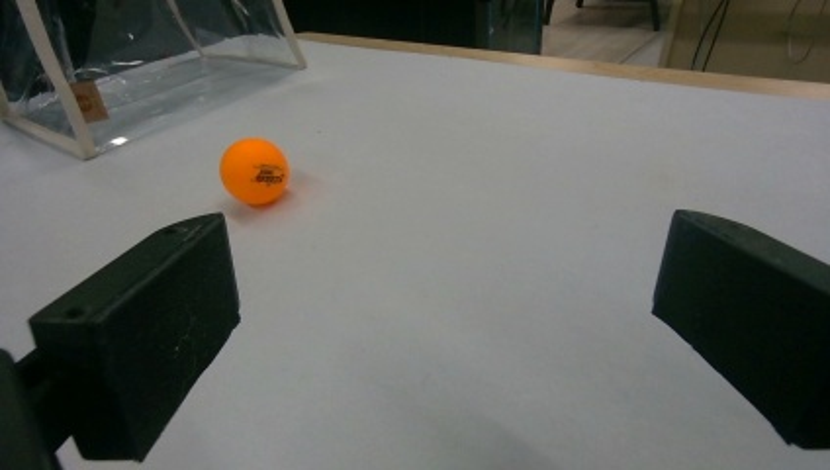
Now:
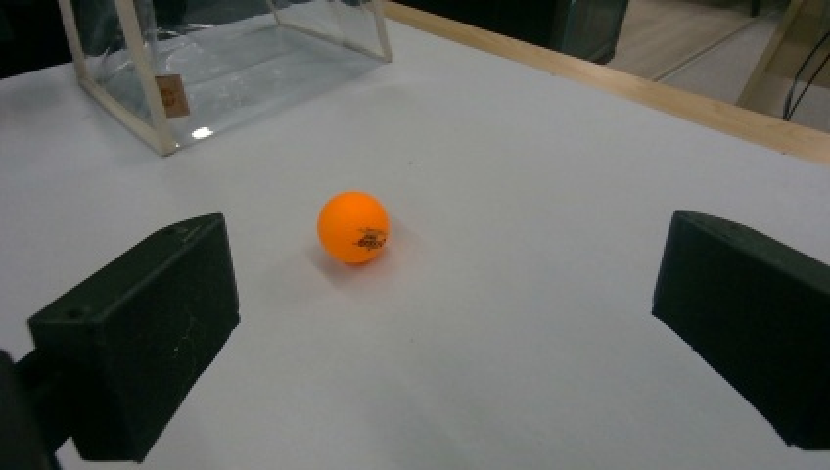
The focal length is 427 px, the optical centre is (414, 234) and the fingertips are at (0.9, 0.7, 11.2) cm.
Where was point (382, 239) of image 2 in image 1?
[280, 175]
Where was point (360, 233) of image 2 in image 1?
[256, 169]
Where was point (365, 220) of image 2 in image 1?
[259, 158]
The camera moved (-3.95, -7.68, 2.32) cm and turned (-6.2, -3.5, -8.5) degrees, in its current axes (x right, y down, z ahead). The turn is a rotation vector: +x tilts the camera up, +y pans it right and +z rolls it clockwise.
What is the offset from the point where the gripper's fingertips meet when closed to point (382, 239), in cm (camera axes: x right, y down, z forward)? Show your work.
Same point in image 1: (280, 175)
Lens distortion: small
Corrected for the turn = (280, 175) rotated by (6.2, 3.5, 8.5) degrees = (319, 111)
Disparity in y = 111 - 239 = -128 px
Pixels from centre = 111 - 234 = -123 px
Depth = (focal length × move down - pixels from centre × move ahead) / disparity = (427 × (-7.68) - (-123) × 2.32) / (-128) = (-3279.36 - (-285.36)) / (-128) = -2994 / (-128) = 23.4 cm
Right of the camera = (x - centre x) × depth / focal length = (382 - 414) × 23.4 / 427 = -1.8 cm
Down from the camera = (y - centre y) × depth / focal length = (239 - 234) × 23.4 / 427 = 0.3 cm
Offset = (right, down, depth) - fingertips = (-1.8, 0.3, 23.4) - (0.9, 0.7, 11.2) = (-2.7, -0.4, 12.2) cm
If I closed now, would that point be between the fingertips? no
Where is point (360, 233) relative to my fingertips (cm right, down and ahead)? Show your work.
Same point in image 1: (256, 169)
Lens distortion: small
Corrected for the turn = (256, 169) rotated by (6.2, 3.5, 8.5) degrees = (296, 102)
Disparity in y = 102 - 233 = -131 px
Pixels from centre = 102 - 234 = -132 px
Depth = (focal length × move down - pixels from centre × move ahead) / disparity = (427 × (-7.68) - (-132) × 2.32) / (-131) = (-3279.36 - (-306.24)) / (-131) = -2973.12 / (-131) = 22.7 cm
Right of the camera = (x - centre x) × depth / focal length = (360 - 414) × 22.7 / 427 = -2.9 cm
Down from the camera = (y - centre y) × depth / focal length = (233 - 234) × 22.7 / 427 = -0.1 cm
Offset = (right, down, depth) - fingertips = (-2.9, -0.1, 22.7) - (0.9, 0.7, 11.2) = (-3.8, -0.8, 11.5) cm
If I closed now, would that point be between the fingertips? no
